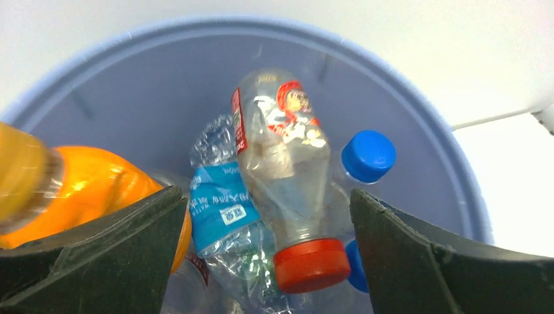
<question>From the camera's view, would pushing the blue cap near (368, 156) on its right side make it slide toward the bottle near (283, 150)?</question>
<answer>yes</answer>
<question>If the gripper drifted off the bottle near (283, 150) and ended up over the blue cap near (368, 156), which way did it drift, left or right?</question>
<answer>right</answer>
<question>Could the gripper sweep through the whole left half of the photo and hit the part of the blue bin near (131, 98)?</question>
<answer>yes</answer>
